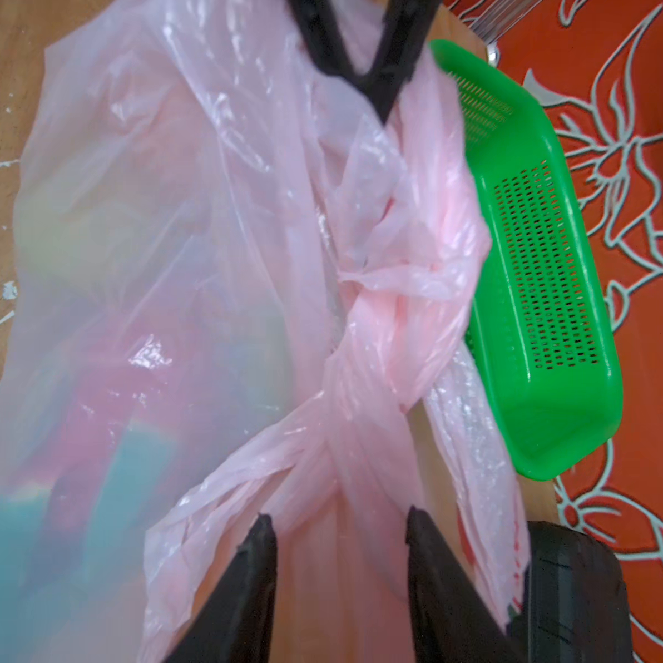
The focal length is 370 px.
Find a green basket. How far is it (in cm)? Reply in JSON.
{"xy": [538, 337], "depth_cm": 47.5}
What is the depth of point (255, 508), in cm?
17.9
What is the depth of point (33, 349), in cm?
19.9
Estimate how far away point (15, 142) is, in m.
0.22
